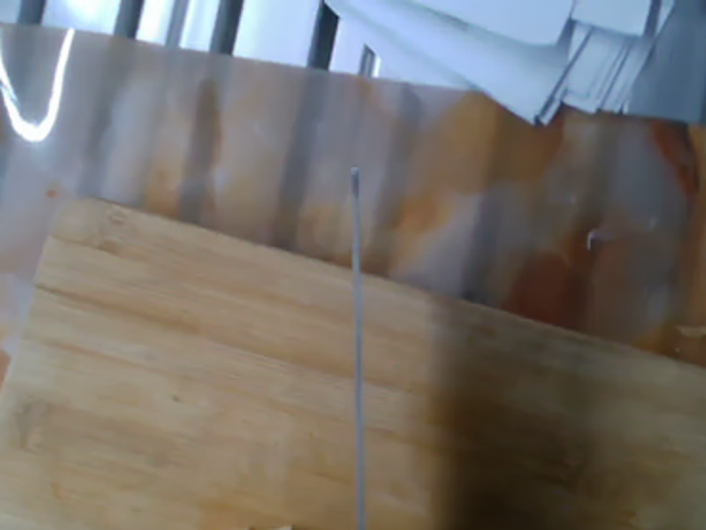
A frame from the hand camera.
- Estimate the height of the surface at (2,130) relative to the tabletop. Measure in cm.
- 0 centimetres
